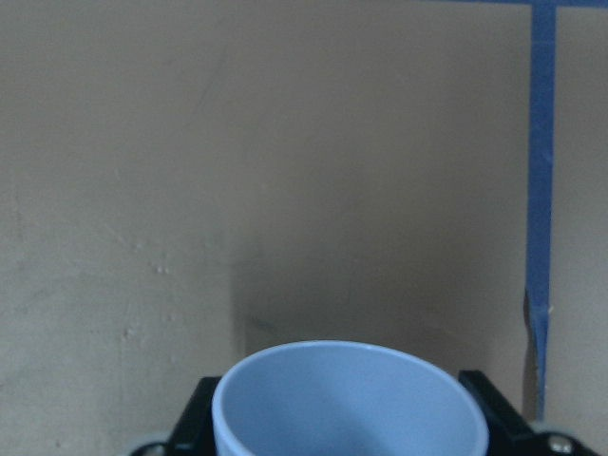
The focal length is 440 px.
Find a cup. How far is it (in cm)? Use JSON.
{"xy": [315, 398], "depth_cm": 16.1}
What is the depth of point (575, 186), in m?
0.172
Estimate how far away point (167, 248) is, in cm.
15.9
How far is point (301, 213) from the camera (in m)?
0.163
